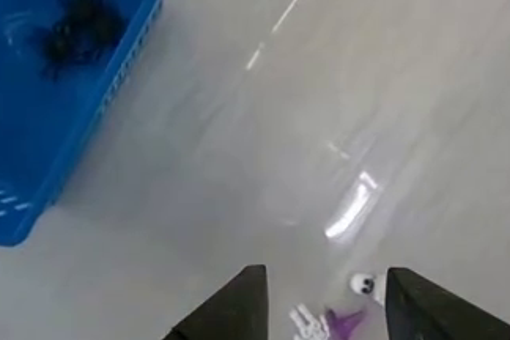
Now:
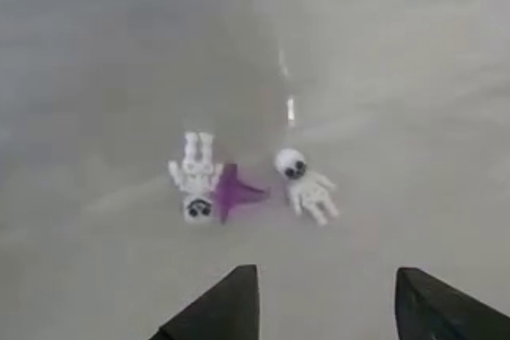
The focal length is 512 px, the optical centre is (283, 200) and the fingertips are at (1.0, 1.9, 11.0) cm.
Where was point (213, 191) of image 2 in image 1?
[329, 335]
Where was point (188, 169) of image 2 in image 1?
[305, 334]
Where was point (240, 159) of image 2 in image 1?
[331, 304]
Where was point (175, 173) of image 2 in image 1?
out of view
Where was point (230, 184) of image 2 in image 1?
[337, 323]
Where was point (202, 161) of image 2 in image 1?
[310, 324]
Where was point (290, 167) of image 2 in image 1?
[363, 287]
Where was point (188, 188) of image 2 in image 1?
out of view
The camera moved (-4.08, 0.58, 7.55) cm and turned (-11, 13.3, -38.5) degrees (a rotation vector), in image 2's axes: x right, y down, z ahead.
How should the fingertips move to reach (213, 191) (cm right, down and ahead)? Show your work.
Same point in image 1: (329, 335)
Lens distortion: small
Without the rotation = (329, 335) rotated by (11, -13.3, 38.5) degrees = (156, 203)
Shift in x = 156 - 213 = -57 px
Pixels from centre = 156 - 283 = -127 px
Depth = (focal length * move right - pixels from centre * move ahead) / shift = (512 * (-4.08) - (-127) * 7.55) / (-57) = (-2088.96 - (-958.85)) / (-57) = -1130.11 / (-57) = 19.8 cm
Right of the camera = (x - centre x) * depth / focal length = (213 - 283) * 19.8 / 512 = -2.7 cm
Down from the camera = (y - centre y) * depth / focal length = (191 - 200) * 19.8 / 512 = -0.3 cm
Offset = (right, down, depth) - fingertips = (-2.7, -0.3, 19.8) - (1.0, 1.9, 11.0) = (-3.7, -2.2, 8.8) cm
Between the fingers? no
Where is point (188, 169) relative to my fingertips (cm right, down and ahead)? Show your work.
Same point in image 1: (305, 334)
Lens distortion: small
Without the rotation = (305, 334) rotated by (11, -13.3, 38.5) degrees = (137, 188)
Shift in x = 137 - 188 = -51 px
Pixels from centre = 137 - 283 = -146 px
Depth = (focal length * move right - pixels from centre * move ahead) / shift = (512 * (-4.08) - (-146) * 7.55) / (-51) = (-2088.96 - (-1102.3)) / (-51) = -986.66 / (-51) = 19.3 cm
Right of the camera = (x - centre x) * depth / focal length = (188 - 283) * 19.3 / 512 = -3.6 cm
Down from the camera = (y - centre y) * depth / focal length = (169 - 200) * 19.3 / 512 = -1.2 cm
Offset = (right, down, depth) - fingertips = (-3.6, -1.2, 19.3) - (1.0, 1.9, 11.0) = (-4.6, -3.1, 8.3) cm
Between the fingers? no
